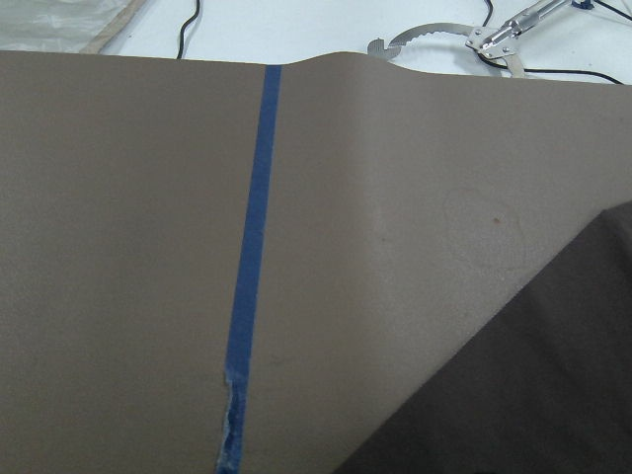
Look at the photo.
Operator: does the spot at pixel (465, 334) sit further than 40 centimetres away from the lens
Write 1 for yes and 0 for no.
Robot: 0
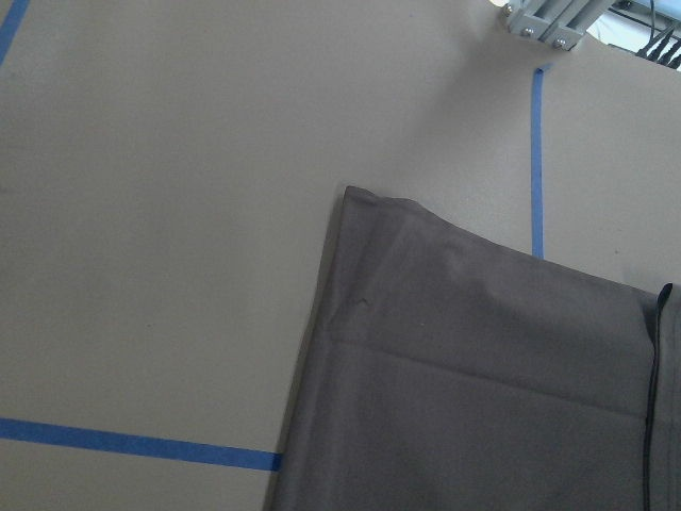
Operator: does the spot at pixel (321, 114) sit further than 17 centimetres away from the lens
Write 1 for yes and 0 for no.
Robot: 1
